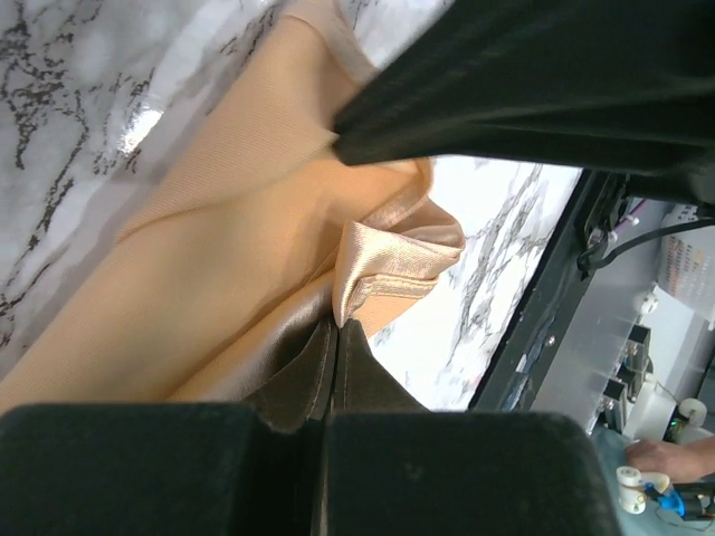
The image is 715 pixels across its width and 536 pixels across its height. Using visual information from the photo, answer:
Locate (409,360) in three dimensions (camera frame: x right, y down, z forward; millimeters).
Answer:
(25, 45, 225)

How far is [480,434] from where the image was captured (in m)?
0.032

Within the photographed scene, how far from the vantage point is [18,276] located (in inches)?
3.61

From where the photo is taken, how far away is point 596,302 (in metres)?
0.498

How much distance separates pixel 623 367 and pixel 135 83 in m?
0.929

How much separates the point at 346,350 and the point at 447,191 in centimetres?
11.9

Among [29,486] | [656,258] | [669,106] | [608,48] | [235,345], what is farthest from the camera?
[656,258]

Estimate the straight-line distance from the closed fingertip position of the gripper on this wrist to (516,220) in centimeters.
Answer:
17.2

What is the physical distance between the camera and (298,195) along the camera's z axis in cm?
13.4

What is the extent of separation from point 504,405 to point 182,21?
0.353 metres

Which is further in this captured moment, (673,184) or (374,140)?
(673,184)

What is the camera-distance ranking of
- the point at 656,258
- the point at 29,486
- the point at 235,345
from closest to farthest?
1. the point at 29,486
2. the point at 235,345
3. the point at 656,258

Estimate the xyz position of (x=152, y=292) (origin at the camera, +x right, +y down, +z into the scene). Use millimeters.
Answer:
(-52, 5, 108)

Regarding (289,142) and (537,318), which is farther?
(537,318)

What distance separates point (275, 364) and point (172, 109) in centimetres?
7.3

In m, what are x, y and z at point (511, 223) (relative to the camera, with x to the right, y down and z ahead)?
(0.093, -0.031, 0.271)

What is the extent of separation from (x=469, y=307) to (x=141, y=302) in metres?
0.194

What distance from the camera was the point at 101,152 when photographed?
0.096 metres

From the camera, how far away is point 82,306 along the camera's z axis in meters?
0.099

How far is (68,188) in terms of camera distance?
0.308 feet

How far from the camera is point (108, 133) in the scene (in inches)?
3.80

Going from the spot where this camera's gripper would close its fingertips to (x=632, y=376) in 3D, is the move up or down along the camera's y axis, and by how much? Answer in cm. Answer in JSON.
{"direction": "down", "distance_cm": 17.6}

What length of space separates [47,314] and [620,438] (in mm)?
1035

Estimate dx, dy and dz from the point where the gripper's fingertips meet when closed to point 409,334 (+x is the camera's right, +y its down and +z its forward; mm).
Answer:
(31, 12, 69)

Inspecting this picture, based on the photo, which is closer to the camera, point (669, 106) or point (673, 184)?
point (669, 106)

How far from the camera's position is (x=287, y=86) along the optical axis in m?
0.104

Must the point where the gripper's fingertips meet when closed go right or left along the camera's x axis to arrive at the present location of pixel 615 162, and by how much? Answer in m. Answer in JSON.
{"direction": "right", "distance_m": 0.066}
